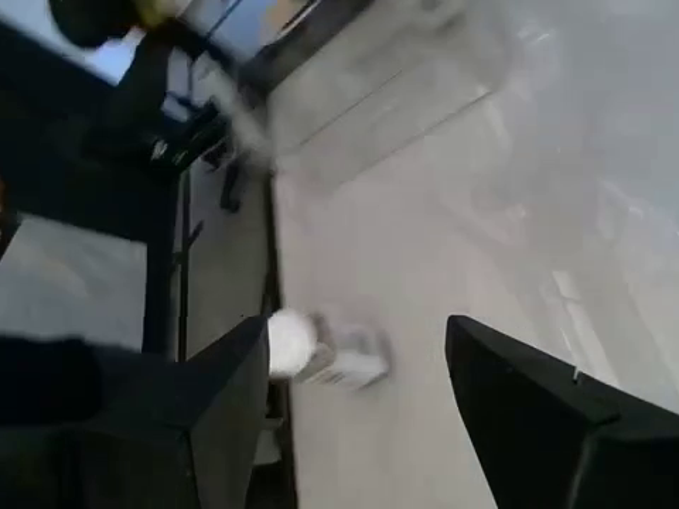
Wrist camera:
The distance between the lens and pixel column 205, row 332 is 198 cm.
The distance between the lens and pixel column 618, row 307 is 29 cm.
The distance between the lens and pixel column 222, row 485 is 7 cm.
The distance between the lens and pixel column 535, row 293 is 33 cm.
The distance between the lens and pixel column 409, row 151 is 45 cm.
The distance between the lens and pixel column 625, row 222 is 31 cm.
